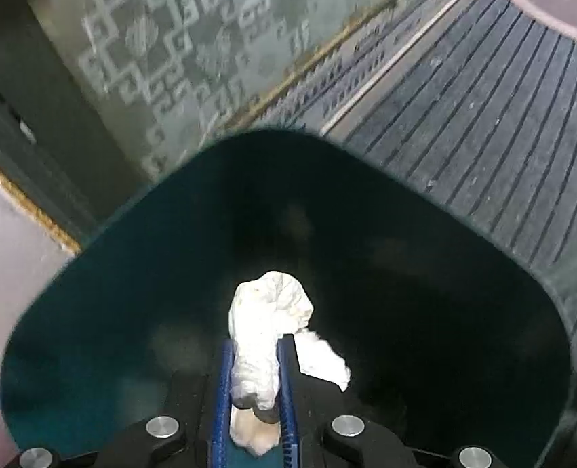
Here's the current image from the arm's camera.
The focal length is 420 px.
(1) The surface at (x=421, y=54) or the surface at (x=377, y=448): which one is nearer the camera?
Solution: The surface at (x=377, y=448).
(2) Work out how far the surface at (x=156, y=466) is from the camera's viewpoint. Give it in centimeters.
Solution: 6.6cm.
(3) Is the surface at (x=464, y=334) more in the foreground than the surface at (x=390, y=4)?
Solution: Yes.
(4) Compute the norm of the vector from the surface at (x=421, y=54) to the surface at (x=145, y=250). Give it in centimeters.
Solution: 60.5cm.
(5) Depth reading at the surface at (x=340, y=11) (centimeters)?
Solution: 44.1cm.
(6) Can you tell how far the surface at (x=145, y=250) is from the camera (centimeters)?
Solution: 22.8cm.
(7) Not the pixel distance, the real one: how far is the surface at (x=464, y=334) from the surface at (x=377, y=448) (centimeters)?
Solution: 18.5cm.
